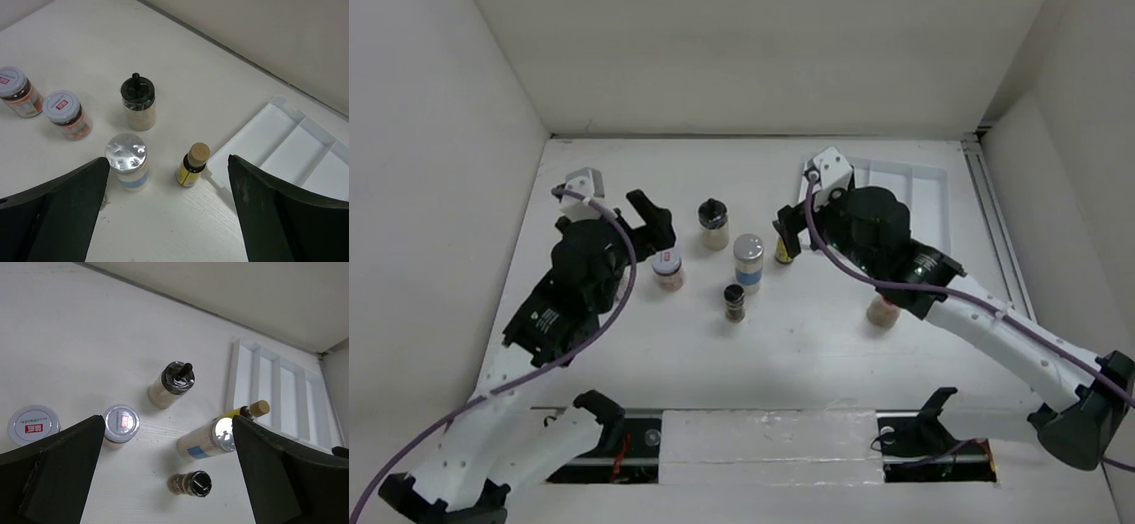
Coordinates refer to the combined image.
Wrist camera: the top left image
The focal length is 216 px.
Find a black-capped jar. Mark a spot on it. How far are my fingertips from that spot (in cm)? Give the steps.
Where the fingertips would meet: at (167, 160), depth ~ 14.9 cm
Black-capped jar: at (138, 102), depth ~ 38.0 cm
Forward = object depth - fingertip depth = 38.0 - 14.9 = 23.1 cm
Right of the fingertips ~ -6.1 cm
Down from the fingertips ~ -7.2 cm
Distance = sqrt(forward**2 + right**2 + down**2) = sqrt(23.1**2 + (-6.1)**2 + (-7.2)**2) = 25.0 cm
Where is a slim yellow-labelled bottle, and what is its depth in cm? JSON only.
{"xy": [194, 163], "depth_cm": 31.7}
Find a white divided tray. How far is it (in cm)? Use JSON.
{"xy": [289, 147], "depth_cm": 48.4}
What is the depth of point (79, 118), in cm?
40.5
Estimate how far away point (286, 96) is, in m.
0.549
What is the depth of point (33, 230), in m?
0.070
